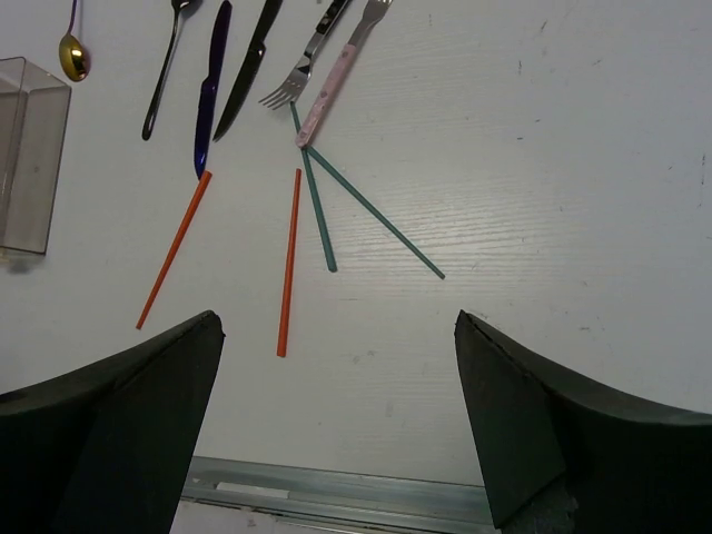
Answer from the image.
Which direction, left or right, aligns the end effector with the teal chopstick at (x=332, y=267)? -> left
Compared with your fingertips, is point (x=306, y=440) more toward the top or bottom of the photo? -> bottom
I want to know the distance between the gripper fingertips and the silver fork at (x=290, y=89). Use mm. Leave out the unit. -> 380
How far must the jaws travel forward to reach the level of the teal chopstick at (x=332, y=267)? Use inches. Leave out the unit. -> 7.4
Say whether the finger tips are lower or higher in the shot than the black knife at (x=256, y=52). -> lower
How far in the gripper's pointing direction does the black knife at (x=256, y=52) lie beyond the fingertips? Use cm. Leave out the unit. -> 40.6
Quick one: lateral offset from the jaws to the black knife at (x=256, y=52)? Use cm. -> left by 10.6
